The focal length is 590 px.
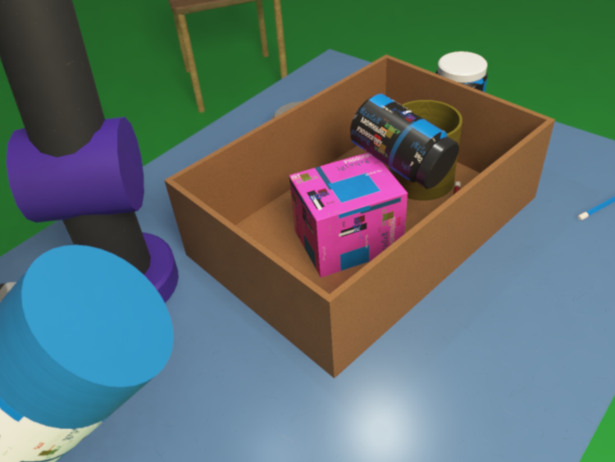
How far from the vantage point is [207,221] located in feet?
2.09

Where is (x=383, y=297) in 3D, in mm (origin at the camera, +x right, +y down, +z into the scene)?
(76, 67, 596)

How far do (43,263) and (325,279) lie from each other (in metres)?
0.46

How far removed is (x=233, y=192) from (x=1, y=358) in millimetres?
505

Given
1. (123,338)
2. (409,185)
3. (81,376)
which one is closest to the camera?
(81,376)

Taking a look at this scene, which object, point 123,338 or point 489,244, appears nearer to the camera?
point 123,338

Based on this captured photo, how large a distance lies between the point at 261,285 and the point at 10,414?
1.202ft

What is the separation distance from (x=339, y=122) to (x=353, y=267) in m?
0.23

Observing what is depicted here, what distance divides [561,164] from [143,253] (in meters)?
0.57

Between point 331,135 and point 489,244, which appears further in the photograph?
point 331,135

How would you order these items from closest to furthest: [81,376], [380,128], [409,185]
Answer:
1. [81,376]
2. [380,128]
3. [409,185]

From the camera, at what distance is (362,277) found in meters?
0.54

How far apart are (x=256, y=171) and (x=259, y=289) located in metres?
0.19

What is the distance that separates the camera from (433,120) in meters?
0.80

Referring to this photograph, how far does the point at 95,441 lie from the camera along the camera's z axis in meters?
0.57

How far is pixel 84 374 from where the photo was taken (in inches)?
9.70

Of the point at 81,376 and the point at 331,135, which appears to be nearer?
the point at 81,376

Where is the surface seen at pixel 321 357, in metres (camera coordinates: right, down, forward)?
(0.014, 0.127, 0.599)

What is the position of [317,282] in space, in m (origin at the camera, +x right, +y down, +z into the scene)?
(0.012, 0.060, 0.696)

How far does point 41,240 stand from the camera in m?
0.79

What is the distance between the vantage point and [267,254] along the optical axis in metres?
0.57

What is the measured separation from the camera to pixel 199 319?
0.67 meters

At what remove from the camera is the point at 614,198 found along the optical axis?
30.05 inches
